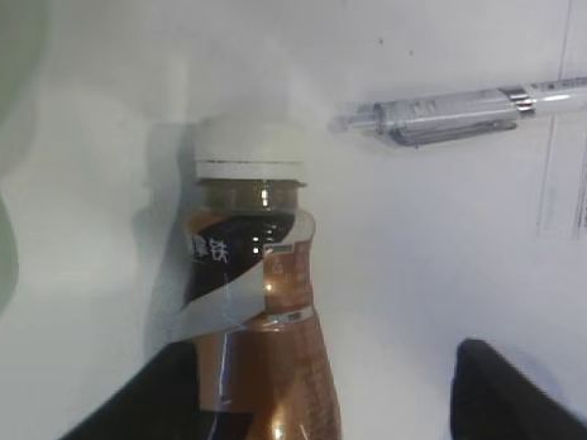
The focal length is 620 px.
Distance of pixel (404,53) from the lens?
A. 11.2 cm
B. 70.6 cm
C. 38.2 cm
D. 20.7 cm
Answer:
D.
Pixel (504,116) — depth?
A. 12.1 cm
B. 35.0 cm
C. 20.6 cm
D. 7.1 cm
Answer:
C.
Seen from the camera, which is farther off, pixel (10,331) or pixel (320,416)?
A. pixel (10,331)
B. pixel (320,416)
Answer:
A.
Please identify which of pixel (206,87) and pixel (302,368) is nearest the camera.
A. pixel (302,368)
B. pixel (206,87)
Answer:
A.
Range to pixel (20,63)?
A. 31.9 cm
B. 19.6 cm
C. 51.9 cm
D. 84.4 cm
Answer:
B.
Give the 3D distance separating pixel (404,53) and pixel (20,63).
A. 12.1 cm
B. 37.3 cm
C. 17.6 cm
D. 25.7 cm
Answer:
A.
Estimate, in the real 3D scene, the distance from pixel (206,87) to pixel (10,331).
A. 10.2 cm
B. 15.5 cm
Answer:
A.
